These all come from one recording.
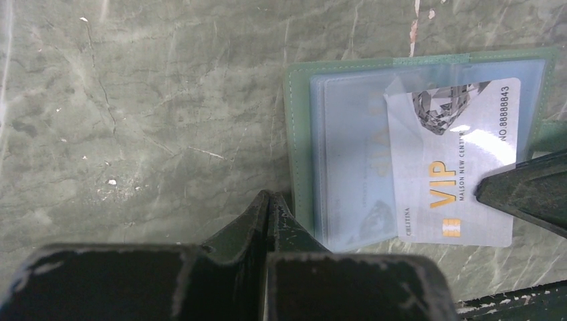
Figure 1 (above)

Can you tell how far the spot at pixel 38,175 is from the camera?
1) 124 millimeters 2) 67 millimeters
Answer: 1
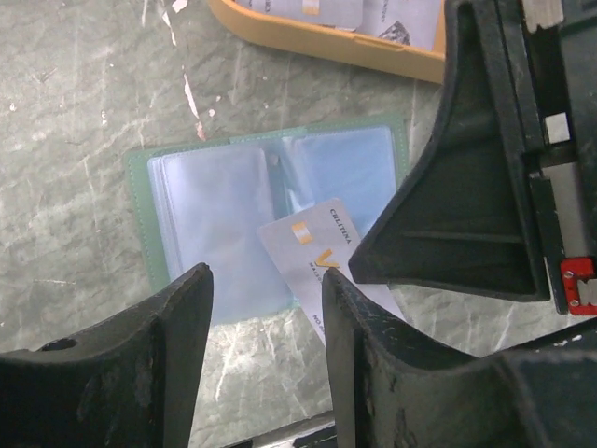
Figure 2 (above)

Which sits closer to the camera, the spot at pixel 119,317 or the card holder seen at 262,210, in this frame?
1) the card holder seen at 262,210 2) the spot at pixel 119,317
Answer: 2
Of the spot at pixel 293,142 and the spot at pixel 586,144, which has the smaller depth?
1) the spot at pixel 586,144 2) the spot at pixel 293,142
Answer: 1
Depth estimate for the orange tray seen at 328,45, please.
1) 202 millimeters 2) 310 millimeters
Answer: 1
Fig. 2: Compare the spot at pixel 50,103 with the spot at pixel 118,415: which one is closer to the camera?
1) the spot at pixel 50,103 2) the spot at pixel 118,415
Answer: 2
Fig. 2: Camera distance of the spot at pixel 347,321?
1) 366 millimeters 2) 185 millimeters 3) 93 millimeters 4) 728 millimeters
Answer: 3
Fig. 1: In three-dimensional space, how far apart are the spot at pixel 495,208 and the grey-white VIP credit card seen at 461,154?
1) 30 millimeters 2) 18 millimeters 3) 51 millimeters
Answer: 1
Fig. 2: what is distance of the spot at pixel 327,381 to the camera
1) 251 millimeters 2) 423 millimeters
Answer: 1
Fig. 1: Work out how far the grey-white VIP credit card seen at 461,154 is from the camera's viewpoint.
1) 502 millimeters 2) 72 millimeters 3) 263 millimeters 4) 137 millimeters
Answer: 4
